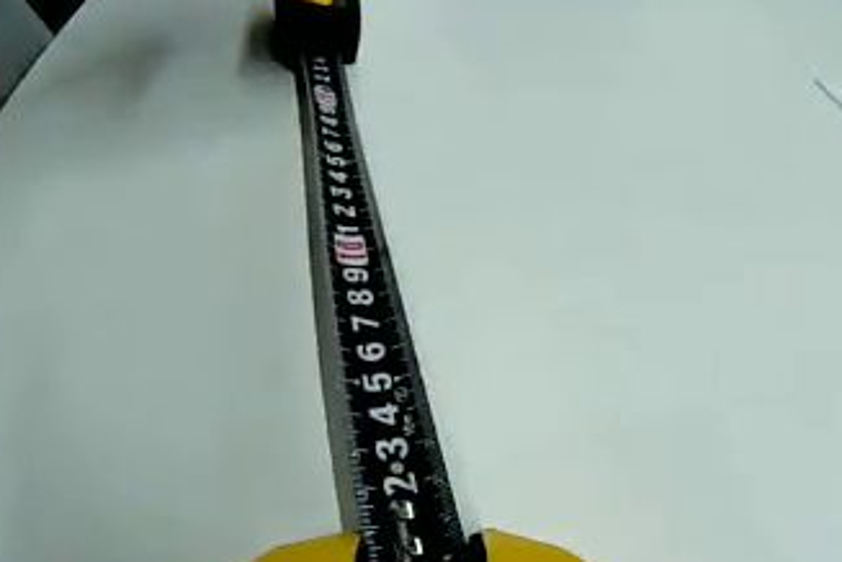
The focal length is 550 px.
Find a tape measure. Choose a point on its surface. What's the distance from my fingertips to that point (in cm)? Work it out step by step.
Where the fingertips would meet: pixel (436, 515), depth ≈ 12.5 cm
Tape measure: pixel (377, 406), depth ≈ 13.9 cm
Forward = object depth - fingertip depth = 13.9 - 12.5 = 1.4 cm
Right of the fingertips ≈ -1.5 cm
Down from the fingertips ≈ -2.5 cm
Distance = sqrt(forward^2 + right^2 + down^2) = sqrt(1.4^2 + (-1.5)^2 + (-2.5)^2) = 3.2 cm
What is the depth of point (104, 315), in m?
0.17
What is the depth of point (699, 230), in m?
0.20
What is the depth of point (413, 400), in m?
0.14
